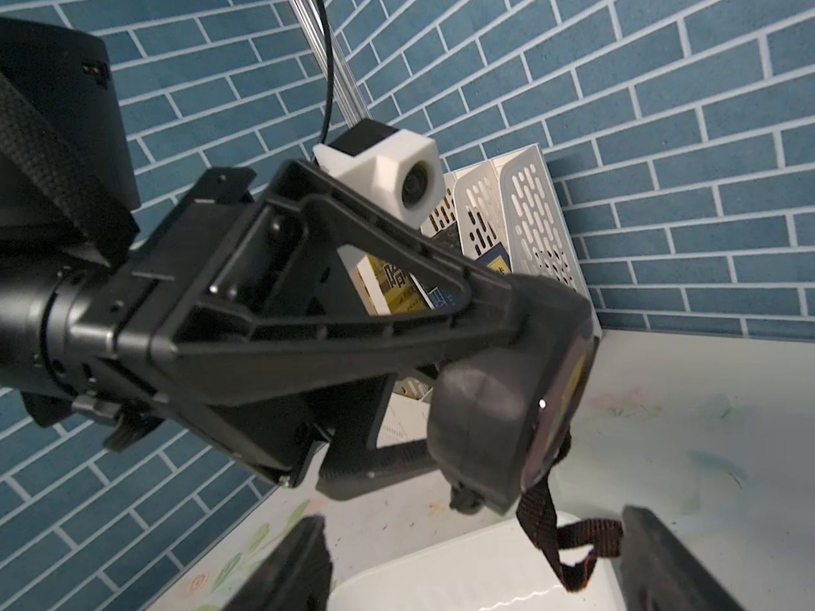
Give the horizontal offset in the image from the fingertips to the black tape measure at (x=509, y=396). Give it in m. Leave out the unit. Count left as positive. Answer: -0.011
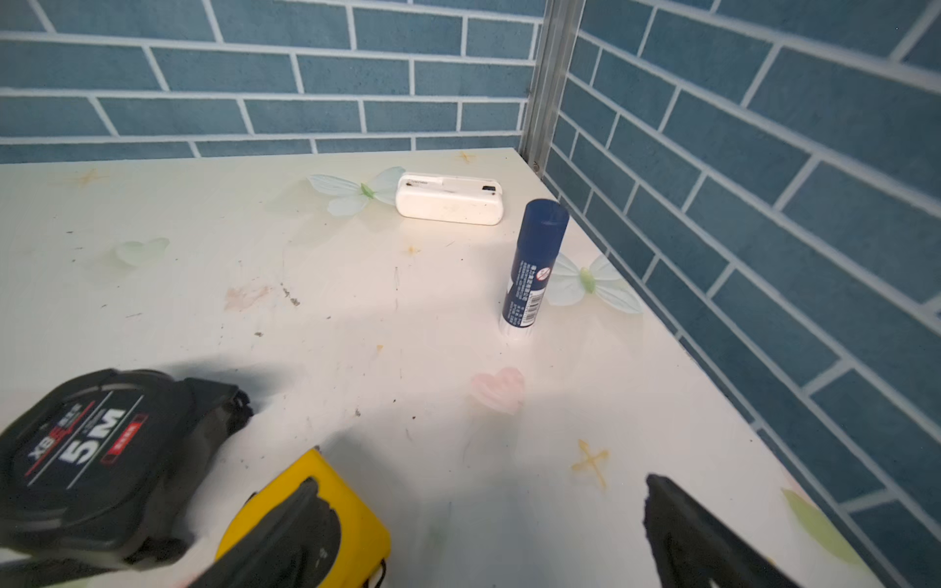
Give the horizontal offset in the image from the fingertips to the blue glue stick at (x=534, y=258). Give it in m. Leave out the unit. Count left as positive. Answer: -0.034
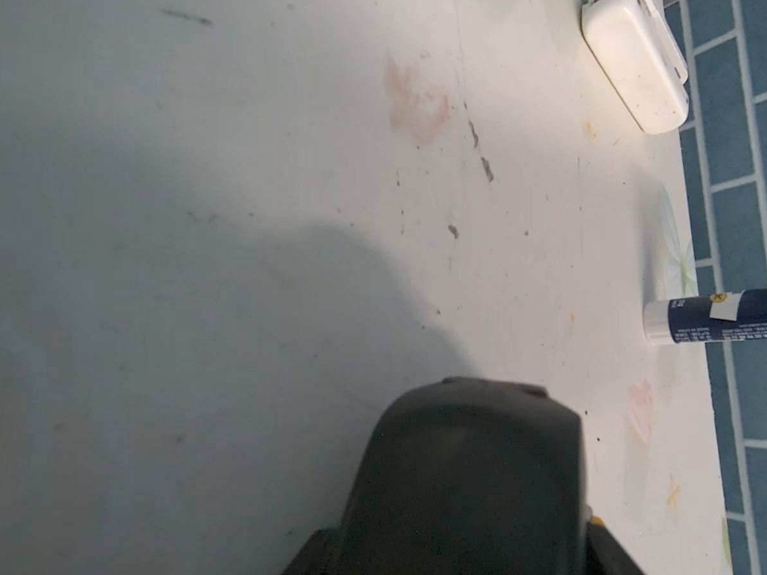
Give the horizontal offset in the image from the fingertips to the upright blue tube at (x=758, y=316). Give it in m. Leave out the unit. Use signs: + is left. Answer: -0.159
